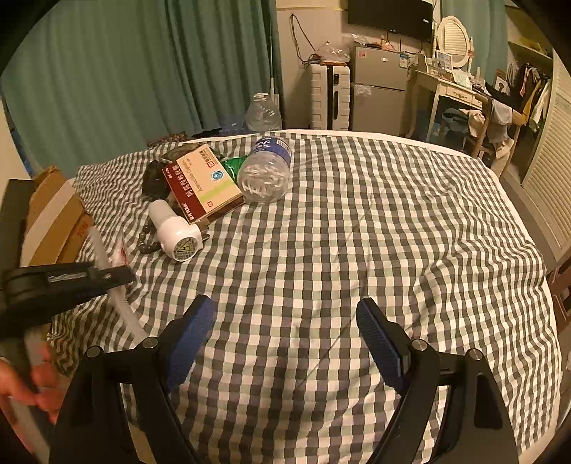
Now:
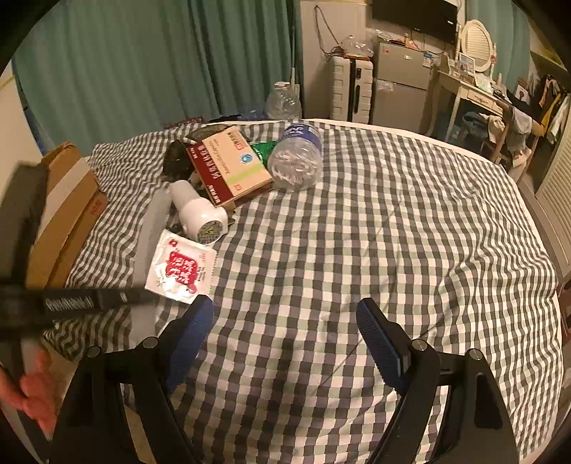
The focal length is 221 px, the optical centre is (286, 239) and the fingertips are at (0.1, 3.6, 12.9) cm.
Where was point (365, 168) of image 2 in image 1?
[335, 175]
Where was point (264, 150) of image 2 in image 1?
[236, 166]
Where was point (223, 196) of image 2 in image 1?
[196, 213]
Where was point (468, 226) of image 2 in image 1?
[443, 223]
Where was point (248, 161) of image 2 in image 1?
[219, 177]
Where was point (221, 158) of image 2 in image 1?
[194, 177]
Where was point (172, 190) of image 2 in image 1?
[150, 210]
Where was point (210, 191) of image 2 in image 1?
[184, 209]
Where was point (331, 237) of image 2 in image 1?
[301, 245]
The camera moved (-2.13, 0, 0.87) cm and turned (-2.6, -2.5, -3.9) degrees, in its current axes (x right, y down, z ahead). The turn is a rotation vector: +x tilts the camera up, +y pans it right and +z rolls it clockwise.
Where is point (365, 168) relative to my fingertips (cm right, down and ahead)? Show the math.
Match in image 1: (335, 175)
Lens distortion: too large to triangulate
Depth ≈ 27.8 cm
Right of the camera ≈ 10.9 cm
Down from the camera ≈ -9.7 cm
From the fingertips = (right, down, depth) - fingertips = (10.9, -9.7, 27.8) - (0.1, 3.6, 12.9) = (10.8, -13.3, 14.9) cm
Is that point where the fingertips would close? no
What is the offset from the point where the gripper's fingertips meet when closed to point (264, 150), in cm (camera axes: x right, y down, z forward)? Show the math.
Match in image 1: (236, 166)
Lens distortion: too large to triangulate
Depth ≈ 28.9 cm
Right of the camera ≈ -3.0 cm
Down from the camera ≈ -12.3 cm
From the fingertips = (right, down, depth) - fingertips = (-3.0, -12.3, 28.9) - (0.1, 3.6, 12.9) = (-3.1, -15.9, 16.0) cm
Is that point where the fingertips would close? no
